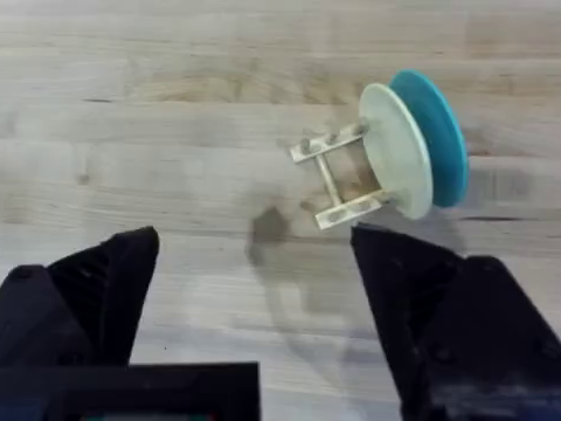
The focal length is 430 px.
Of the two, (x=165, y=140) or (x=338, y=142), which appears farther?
(x=165, y=140)

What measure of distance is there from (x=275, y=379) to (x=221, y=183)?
0.201 metres

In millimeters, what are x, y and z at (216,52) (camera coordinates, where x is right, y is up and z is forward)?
(-65, 161, 429)

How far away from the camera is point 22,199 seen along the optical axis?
1.455ft

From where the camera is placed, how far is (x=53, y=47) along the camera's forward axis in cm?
44.1

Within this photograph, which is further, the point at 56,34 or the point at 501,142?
the point at 56,34

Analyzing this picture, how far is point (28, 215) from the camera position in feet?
1.453

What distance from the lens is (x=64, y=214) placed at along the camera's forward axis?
440mm

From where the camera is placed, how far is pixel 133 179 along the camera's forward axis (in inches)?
17.11

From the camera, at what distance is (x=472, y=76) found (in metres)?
0.411

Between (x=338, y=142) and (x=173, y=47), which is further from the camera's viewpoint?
(x=173, y=47)

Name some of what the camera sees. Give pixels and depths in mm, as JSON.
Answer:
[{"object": "rack", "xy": [337, 181], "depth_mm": 417}]

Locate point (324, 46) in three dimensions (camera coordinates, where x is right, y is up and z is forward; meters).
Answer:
(0.042, 0.162, 0.421)

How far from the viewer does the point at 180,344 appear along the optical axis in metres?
0.430

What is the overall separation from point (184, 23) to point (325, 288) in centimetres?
30.3

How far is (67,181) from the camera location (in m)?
0.440

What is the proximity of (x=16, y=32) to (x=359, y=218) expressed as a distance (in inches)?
16.36

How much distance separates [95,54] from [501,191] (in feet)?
1.401
